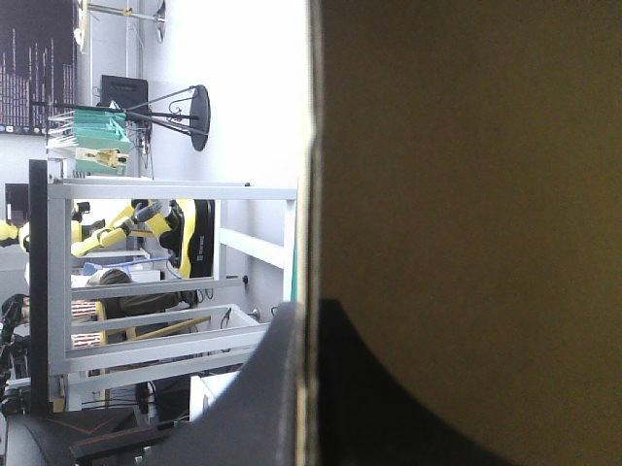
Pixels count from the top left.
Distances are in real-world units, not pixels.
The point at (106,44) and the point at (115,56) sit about 0.12 meters from each other.
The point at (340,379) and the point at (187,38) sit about 3.87 meters from each other.
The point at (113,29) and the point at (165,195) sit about 3.37 meters from each other.
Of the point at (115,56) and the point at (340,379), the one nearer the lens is the point at (340,379).
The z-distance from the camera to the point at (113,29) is 4.37 meters.
